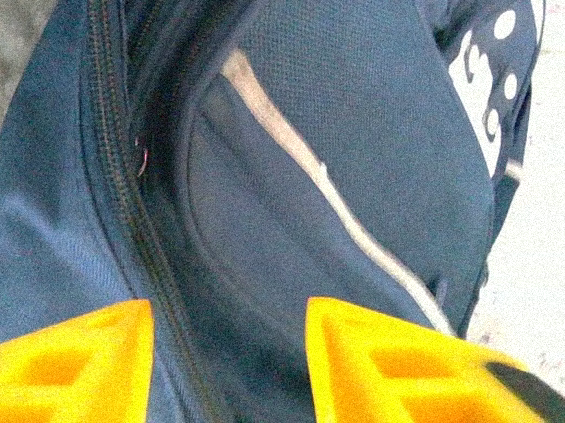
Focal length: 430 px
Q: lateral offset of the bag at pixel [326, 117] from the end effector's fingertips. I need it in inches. Right: 1.6 in.
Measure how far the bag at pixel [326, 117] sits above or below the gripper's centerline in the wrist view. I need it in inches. Up: 0.6 in.
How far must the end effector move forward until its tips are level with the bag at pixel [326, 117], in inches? Approximately 3.7 in.
